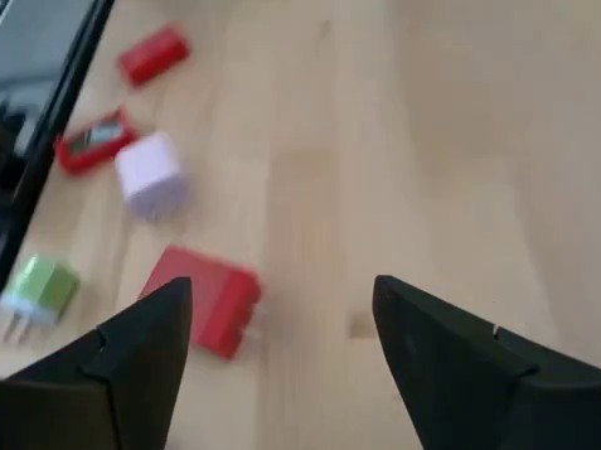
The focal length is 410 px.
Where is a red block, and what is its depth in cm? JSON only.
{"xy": [163, 49], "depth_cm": 35.2}
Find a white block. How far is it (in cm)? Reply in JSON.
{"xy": [148, 165], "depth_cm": 27.1}
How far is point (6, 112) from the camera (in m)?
0.33
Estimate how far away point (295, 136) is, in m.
0.29
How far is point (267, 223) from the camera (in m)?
0.26
